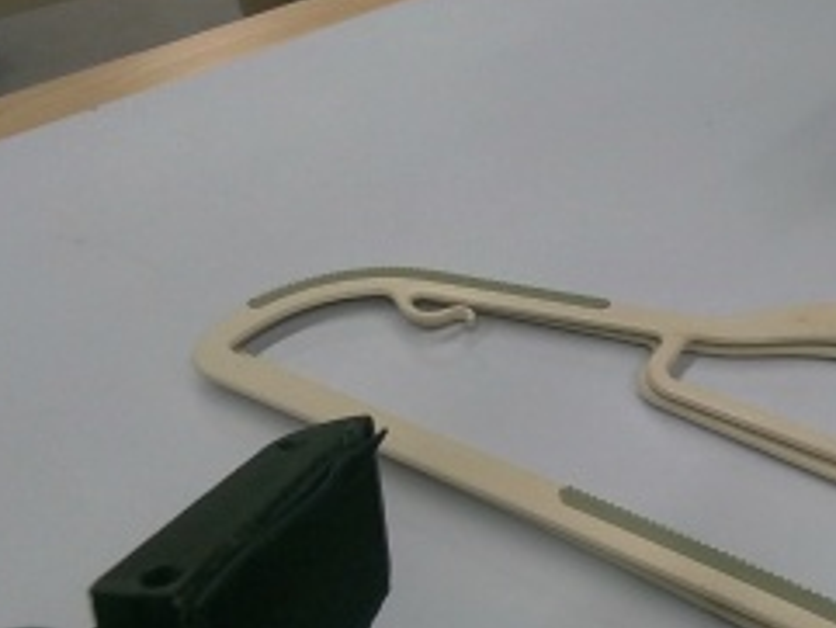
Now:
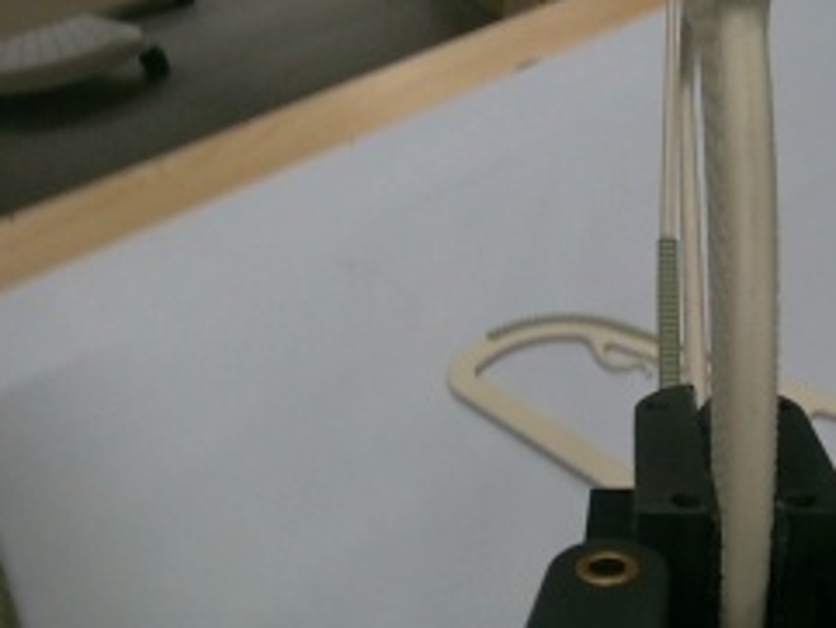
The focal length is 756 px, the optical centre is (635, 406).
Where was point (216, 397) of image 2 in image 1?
out of view
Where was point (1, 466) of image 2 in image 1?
out of view
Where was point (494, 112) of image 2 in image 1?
[277, 72]
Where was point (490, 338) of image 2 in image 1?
[254, 305]
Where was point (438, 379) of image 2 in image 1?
[184, 359]
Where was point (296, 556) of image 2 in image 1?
out of view
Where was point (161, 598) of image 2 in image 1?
out of view
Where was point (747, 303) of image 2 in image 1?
moved
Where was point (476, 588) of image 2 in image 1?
hidden
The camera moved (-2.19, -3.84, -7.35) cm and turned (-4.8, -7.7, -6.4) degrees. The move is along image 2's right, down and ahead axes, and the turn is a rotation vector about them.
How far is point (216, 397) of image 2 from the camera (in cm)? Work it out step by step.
Same point in image 1: out of view, so can't triangulate
Estimated depth ≈ 32.3 cm
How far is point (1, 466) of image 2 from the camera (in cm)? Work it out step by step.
Same point in image 1: out of view, so can't triangulate
Estimated depth ≈ 30.3 cm
